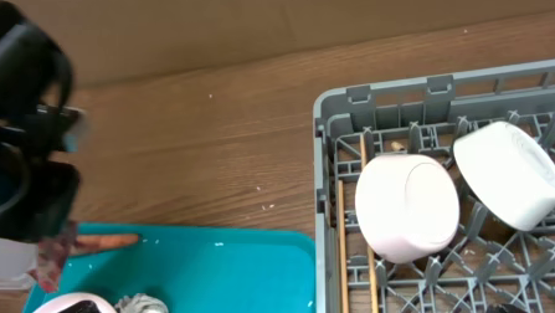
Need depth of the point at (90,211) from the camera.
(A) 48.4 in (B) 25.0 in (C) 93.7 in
(B)
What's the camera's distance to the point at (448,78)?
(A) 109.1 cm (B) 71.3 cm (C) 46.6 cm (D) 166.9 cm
(C)
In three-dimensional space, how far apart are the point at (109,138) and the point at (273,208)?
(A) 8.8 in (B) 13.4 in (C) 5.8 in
(B)
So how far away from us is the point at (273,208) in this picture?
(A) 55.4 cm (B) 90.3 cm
(A)
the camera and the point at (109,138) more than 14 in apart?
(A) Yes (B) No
(A)
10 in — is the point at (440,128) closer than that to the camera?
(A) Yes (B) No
(B)
